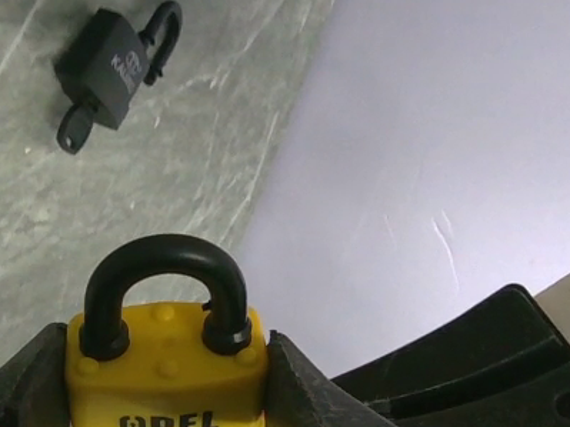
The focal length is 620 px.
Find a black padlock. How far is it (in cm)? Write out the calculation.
Position in the image: (116, 54)
Opposite edges: (73, 39), (136, 89)
Size in the image = √((136 - 73)² + (89 - 39)²) = 80 px
Real size ≈ 4.7 cm
Distance = focal length × real size / size in the image = 620 × 4.7 / 80 = 36.4 cm
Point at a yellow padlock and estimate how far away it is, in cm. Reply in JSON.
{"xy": [169, 423], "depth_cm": 12.8}
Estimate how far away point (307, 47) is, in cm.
63.9
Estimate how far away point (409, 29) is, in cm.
66.7
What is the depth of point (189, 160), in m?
0.53
